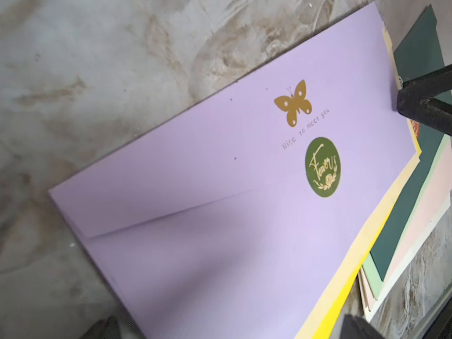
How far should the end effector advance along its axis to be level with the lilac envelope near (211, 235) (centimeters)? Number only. 3.3
